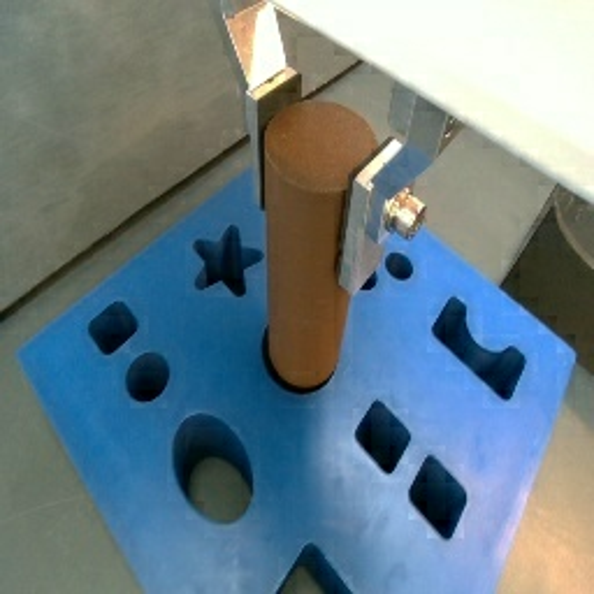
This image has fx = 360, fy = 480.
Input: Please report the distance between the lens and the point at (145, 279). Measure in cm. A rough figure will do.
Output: About 22 cm
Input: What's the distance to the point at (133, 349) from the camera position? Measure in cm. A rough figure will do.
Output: About 20 cm
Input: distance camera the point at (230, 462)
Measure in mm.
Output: About 215 mm
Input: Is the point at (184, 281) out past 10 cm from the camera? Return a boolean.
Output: True
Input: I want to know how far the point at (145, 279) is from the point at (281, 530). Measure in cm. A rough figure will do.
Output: About 13 cm
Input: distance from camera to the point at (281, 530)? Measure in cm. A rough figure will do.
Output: About 16 cm
